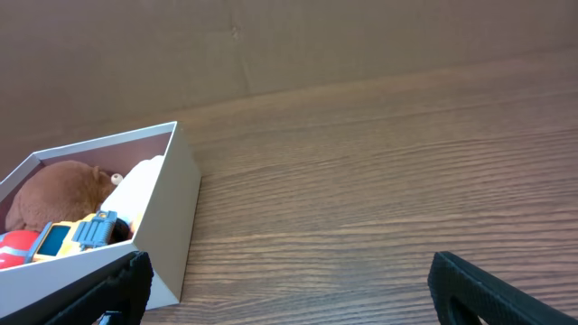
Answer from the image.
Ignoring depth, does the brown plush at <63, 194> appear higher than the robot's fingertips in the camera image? Yes.
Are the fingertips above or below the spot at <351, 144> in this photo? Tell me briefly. In the photo, the fingertips are below the spot at <351, 144>.
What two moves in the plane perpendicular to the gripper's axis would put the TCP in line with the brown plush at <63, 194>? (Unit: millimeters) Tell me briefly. It's 243 millimeters to the left and 92 millimeters down.
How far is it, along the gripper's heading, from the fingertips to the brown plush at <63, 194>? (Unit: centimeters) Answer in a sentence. Along the tool axis, the brown plush at <63, 194> sits beyond the tool tip by 19.7 centimeters.
